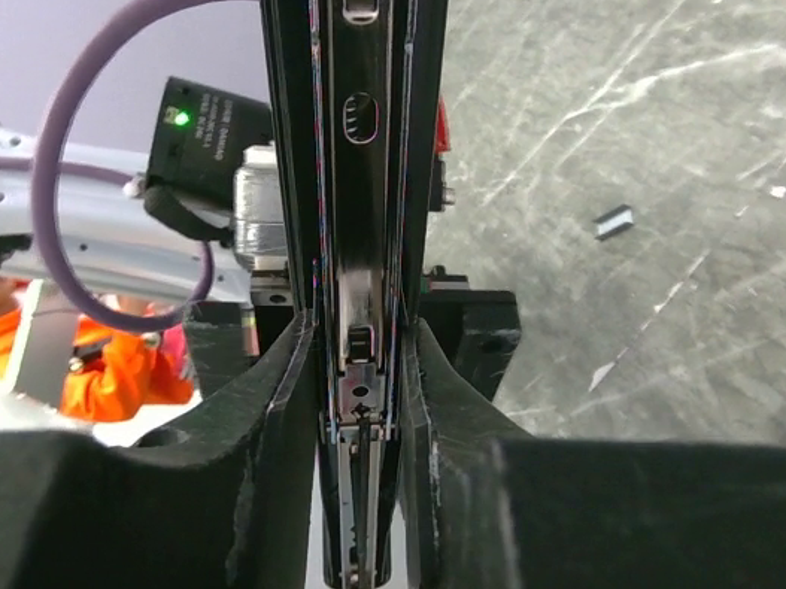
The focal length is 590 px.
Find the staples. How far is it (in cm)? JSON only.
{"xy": [615, 219], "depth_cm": 36.8}
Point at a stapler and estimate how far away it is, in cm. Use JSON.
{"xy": [366, 199], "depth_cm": 11.4}
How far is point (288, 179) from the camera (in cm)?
11.9
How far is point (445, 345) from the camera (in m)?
0.211
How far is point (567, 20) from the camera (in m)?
0.454
